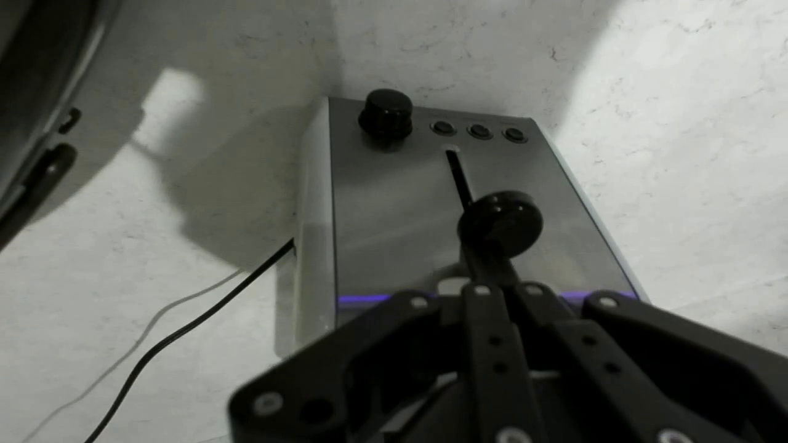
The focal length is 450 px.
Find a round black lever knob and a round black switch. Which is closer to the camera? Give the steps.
Round black lever knob: pixel (502, 223), depth ≈ 15.9 cm
Round black switch: pixel (384, 119), depth ≈ 23.7 cm
Compare the depths: 15.9 < 23.7
Closer: round black lever knob
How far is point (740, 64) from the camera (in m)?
0.310
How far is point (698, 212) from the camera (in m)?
0.420
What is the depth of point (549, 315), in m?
0.115
